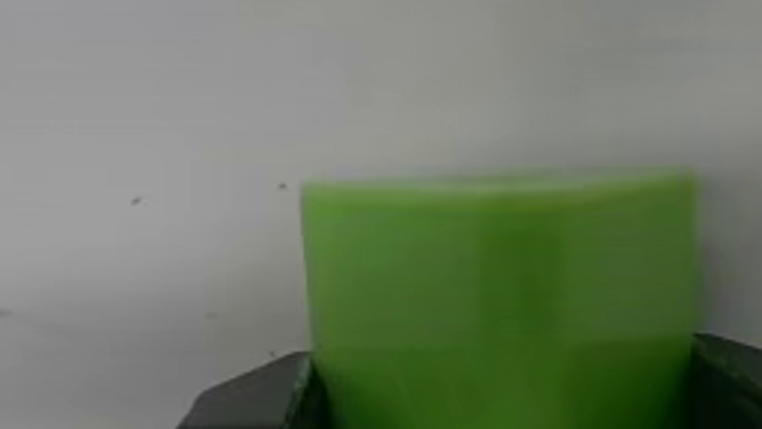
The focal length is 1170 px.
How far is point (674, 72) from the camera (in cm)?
9.8
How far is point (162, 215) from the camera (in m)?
0.10
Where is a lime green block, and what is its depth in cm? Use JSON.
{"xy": [501, 323], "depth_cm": 8.0}
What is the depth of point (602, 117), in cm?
9.8
